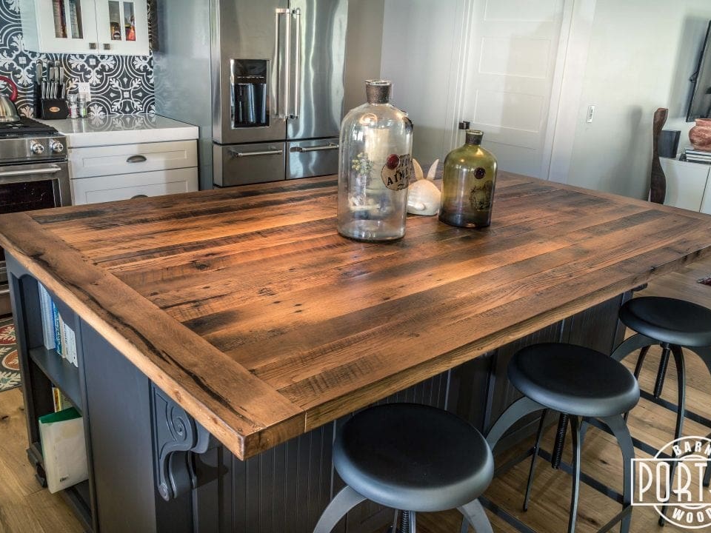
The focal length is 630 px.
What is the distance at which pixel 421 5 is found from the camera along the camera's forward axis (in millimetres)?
4782

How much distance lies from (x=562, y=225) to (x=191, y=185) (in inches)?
103

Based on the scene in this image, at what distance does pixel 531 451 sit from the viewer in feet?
6.93

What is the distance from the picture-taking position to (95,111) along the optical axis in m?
4.10

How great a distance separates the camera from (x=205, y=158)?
3951mm

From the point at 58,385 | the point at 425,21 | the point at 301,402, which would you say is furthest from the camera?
the point at 425,21

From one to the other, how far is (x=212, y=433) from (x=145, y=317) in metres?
0.34

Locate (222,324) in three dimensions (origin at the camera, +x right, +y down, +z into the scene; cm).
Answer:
(-25, 11, 120)

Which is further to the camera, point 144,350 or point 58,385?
point 58,385

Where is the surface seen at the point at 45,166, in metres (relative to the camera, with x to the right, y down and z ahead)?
(-1.59, -0.51, 3.28)

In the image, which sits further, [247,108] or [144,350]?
[247,108]

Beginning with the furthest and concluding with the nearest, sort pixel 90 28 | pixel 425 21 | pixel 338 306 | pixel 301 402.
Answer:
pixel 425 21, pixel 90 28, pixel 338 306, pixel 301 402

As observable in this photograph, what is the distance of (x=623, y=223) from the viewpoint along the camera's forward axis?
7.05 feet

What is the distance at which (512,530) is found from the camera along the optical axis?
6.67ft

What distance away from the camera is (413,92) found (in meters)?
5.01

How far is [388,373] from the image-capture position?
3.46ft

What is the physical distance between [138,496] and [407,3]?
434 centimetres

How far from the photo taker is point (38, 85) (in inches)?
151

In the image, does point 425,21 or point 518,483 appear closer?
point 518,483

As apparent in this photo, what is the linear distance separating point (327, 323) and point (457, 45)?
3912mm

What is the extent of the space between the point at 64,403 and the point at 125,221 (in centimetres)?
68

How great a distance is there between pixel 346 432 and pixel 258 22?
3.04 m

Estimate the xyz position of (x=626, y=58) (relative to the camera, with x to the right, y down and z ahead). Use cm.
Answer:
(195, -150, 452)
